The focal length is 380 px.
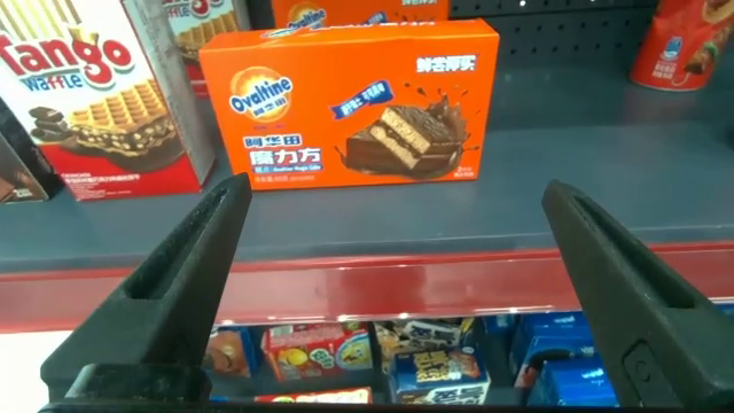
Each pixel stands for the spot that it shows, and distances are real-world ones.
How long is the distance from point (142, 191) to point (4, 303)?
0.104m

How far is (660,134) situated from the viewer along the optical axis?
1.006 ft

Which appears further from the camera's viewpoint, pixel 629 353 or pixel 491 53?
pixel 491 53

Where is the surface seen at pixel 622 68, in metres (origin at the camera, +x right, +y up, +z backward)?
(0.289, 0.161, -0.417)

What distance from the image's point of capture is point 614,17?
0.414 m

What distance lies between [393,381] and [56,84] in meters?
0.410

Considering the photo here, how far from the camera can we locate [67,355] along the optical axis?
65 millimetres

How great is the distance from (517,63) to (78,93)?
430 millimetres

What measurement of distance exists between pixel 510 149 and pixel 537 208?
7.6cm

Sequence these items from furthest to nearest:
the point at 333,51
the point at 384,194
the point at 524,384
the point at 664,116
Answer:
1. the point at 524,384
2. the point at 664,116
3. the point at 384,194
4. the point at 333,51

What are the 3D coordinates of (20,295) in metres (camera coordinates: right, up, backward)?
(-0.214, -0.052, -0.228)

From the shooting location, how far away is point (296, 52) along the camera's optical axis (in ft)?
0.703

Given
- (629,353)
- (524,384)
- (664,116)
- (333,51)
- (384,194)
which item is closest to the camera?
(629,353)

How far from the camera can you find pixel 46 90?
0.727ft

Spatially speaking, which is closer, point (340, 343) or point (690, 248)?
point (690, 248)

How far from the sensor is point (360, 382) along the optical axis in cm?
58.2

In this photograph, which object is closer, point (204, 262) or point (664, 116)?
point (204, 262)

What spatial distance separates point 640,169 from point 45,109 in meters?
0.405

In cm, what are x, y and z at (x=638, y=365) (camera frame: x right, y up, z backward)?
(5.8, -3.3, -7.8)

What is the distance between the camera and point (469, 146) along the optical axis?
0.252 metres

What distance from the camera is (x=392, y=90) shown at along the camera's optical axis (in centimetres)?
22.9

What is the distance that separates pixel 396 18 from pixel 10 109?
319 millimetres

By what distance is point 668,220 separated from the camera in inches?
8.81
